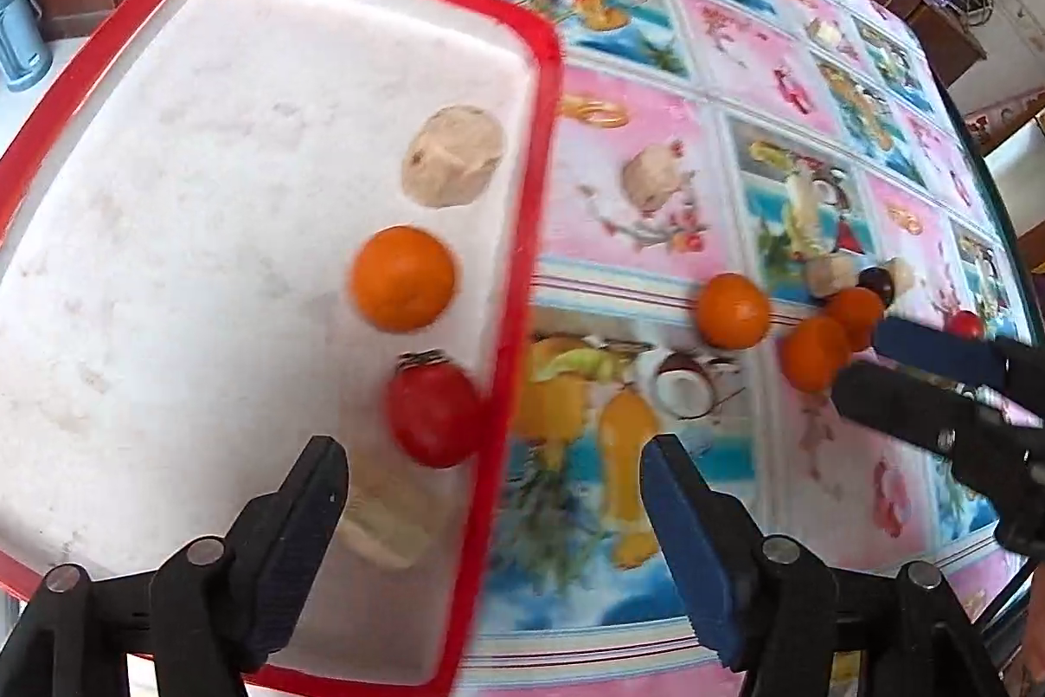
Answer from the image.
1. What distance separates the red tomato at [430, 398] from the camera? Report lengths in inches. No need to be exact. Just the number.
6
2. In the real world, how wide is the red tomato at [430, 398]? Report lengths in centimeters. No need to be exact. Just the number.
3
